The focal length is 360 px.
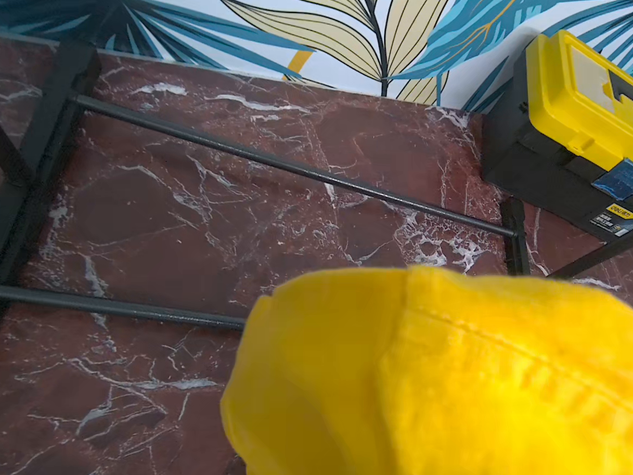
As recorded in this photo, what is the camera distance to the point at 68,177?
41.6cm

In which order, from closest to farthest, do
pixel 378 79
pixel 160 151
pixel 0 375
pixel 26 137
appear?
pixel 0 375
pixel 26 137
pixel 160 151
pixel 378 79

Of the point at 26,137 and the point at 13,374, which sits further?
the point at 26,137

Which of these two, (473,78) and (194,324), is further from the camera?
(473,78)

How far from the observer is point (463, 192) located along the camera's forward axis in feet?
1.809

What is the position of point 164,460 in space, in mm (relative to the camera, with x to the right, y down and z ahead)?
(-124, 177, 326)

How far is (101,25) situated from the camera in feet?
1.621

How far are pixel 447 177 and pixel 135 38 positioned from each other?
1.444ft

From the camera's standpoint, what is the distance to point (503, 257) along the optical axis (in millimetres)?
517

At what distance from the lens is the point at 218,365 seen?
0.368m

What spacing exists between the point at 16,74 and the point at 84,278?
221 millimetres

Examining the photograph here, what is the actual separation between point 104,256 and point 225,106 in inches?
8.76

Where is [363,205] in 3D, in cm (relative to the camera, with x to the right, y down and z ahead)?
(6.7, -4.0, 49.1)

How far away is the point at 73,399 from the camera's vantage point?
0.335m

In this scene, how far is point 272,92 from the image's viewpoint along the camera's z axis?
53.6 cm

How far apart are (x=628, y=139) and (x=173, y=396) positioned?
24.16 inches

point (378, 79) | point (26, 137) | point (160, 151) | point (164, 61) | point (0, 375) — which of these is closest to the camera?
point (0, 375)

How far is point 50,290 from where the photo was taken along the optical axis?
35.4 centimetres

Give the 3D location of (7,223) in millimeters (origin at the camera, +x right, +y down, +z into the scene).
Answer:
(-244, -8, 356)

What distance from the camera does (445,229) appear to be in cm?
50.9

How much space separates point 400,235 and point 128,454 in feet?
1.166

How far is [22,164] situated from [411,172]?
1.380 ft

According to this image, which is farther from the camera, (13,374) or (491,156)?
(491,156)
